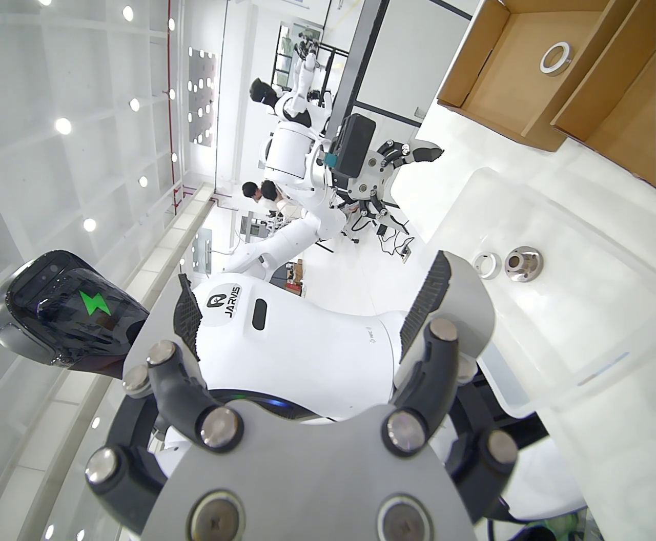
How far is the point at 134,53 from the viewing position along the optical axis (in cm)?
350.2

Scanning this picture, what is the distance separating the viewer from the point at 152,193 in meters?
4.867

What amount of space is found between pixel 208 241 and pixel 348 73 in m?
5.468

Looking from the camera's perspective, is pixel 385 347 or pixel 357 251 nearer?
pixel 385 347

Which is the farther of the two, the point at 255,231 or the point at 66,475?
the point at 255,231

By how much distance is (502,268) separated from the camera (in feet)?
1.316

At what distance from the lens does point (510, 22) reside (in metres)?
0.449

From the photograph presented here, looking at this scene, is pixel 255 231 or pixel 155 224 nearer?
pixel 155 224

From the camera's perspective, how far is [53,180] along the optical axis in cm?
285.5

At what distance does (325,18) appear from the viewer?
13.264ft

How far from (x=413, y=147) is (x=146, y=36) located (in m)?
5.405

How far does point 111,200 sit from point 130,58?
2163 mm

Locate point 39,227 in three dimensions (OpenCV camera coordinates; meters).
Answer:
(-3.338, -0.390, 2.821)

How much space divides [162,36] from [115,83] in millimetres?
1371

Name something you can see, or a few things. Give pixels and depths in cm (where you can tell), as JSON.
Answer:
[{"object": "plain metal ring", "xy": [486, 265]}, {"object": "round metal flange", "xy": [523, 264], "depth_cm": 34.6}]

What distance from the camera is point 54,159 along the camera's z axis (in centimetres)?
280.4

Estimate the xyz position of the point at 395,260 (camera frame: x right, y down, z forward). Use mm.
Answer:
(692, 9, 2126)

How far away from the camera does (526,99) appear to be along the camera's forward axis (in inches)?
15.72
